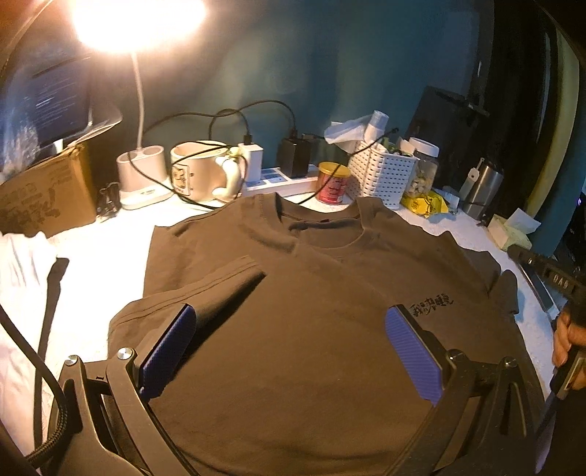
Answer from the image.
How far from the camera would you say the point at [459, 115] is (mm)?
439 millimetres
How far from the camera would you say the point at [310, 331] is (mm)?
200 millimetres
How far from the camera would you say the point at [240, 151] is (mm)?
306 millimetres
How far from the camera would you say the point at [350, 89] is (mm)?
315 millimetres
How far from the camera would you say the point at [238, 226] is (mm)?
294 millimetres
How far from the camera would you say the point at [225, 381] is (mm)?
152 millimetres
